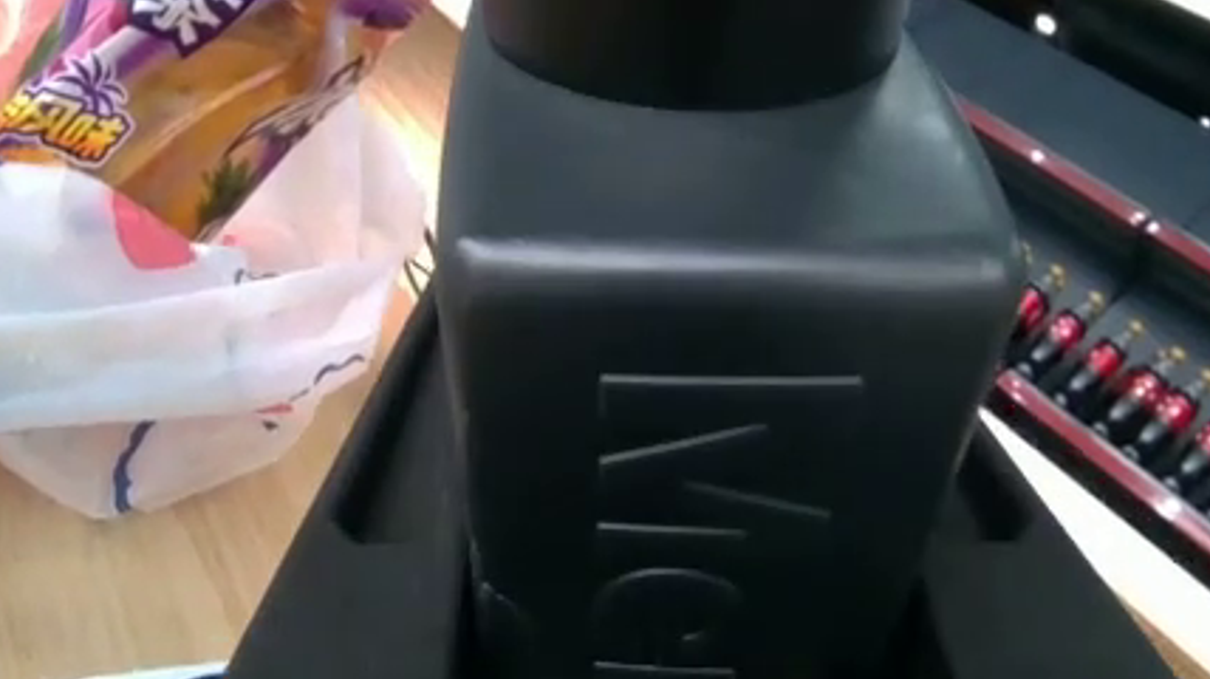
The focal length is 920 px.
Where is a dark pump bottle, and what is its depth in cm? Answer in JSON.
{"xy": [727, 247], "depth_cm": 5.3}
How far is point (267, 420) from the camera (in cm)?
25.3
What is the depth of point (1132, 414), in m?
1.89
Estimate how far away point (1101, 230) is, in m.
2.05
